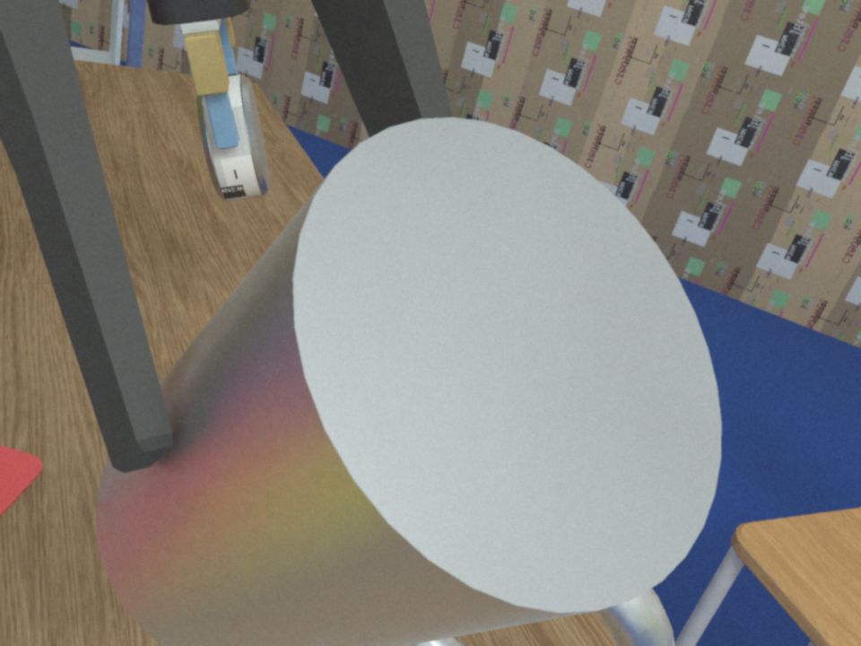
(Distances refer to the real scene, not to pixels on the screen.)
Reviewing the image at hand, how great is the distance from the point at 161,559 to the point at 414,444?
7.5 cm

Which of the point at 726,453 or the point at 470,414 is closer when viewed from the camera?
the point at 470,414

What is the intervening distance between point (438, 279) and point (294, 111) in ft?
12.360

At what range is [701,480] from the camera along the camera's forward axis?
0.126 metres

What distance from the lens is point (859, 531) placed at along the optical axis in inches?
52.46

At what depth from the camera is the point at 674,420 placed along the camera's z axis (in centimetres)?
12.8

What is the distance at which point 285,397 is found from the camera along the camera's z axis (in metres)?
0.102

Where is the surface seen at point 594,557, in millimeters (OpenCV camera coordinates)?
(21, 31, 110)

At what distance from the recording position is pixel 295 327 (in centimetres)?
10.0

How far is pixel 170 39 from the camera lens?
3.814 meters

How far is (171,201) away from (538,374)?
0.961m

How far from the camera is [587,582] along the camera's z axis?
0.353 feet

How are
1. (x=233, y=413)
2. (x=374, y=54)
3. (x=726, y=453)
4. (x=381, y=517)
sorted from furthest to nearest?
(x=726, y=453) > (x=374, y=54) > (x=233, y=413) > (x=381, y=517)

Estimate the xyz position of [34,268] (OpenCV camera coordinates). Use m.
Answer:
(-0.381, -0.052, 0.808)

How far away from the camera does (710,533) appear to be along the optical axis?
1.988 metres

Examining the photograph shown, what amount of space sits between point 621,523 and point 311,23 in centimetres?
368.5

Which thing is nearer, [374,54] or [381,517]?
[381,517]
